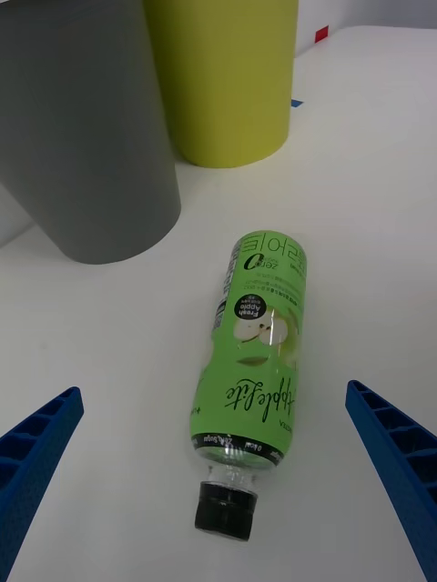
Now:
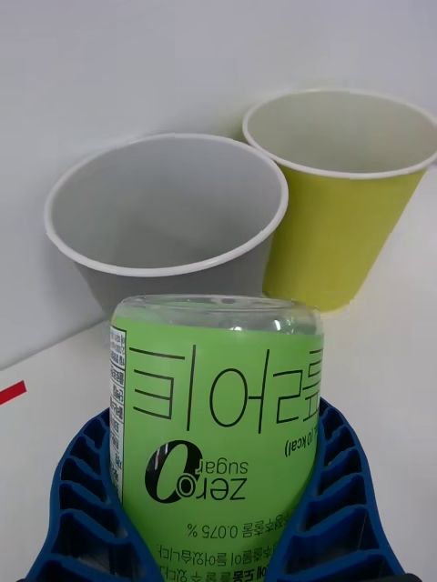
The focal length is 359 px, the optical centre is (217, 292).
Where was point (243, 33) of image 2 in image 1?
out of view
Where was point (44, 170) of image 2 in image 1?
out of view
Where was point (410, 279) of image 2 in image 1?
[340, 112]
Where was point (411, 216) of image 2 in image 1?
[332, 67]
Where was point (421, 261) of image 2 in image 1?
[348, 97]
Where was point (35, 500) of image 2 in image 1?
out of view
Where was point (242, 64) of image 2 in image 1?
out of view
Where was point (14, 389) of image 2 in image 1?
out of view
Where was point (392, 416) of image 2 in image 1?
[343, 217]
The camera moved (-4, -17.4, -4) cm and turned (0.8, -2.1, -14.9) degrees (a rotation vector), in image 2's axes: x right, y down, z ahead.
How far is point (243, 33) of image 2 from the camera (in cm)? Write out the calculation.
In image 1: out of view, so can't triangulate
Depth by eye ~ 36.0 cm
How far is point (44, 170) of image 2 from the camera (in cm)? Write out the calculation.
In image 1: out of view, so can't triangulate
Depth by eye ~ 34.1 cm
